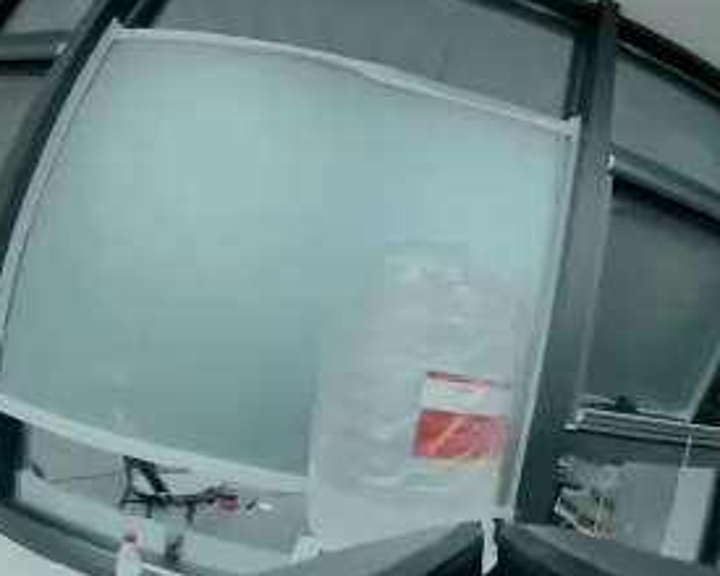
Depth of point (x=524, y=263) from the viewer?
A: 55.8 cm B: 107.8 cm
B
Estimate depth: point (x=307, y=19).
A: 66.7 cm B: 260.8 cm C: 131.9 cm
C
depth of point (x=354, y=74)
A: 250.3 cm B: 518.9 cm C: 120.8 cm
C
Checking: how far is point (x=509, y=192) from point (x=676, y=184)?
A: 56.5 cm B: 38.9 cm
A
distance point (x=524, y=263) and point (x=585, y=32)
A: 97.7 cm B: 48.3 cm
A
